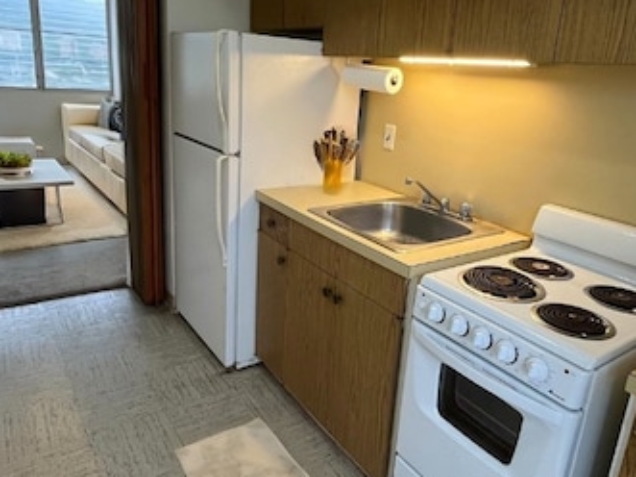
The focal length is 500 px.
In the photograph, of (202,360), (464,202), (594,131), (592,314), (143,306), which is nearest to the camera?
(592,314)

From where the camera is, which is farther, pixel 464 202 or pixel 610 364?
pixel 464 202

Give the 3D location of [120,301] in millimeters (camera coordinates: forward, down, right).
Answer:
(3231, 382, -1242)

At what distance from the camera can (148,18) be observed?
2590 millimetres

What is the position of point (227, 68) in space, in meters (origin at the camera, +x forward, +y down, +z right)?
(2.08, -0.72, -0.38)

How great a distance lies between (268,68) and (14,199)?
3302 mm

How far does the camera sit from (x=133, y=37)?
8.77 ft

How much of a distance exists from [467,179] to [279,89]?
914mm

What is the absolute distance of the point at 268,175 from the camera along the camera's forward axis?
2325mm

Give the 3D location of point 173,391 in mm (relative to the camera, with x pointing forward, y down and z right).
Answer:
(2395, 701, -665)

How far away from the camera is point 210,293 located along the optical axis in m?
2.59

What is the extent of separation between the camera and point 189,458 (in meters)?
2.00

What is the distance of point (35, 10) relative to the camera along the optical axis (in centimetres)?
670

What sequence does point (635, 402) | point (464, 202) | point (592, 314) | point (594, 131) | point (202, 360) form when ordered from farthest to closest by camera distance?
point (202, 360) > point (464, 202) > point (594, 131) > point (592, 314) > point (635, 402)

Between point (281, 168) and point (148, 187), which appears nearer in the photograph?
point (281, 168)

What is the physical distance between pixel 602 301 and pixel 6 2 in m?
7.80

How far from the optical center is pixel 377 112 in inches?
95.7

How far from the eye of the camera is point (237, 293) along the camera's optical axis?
2456mm

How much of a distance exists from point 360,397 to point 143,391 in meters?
1.11

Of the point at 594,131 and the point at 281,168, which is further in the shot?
the point at 281,168

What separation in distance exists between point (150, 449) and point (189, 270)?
1.01 m

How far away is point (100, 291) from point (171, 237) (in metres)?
0.71

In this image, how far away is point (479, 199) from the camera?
6.60ft
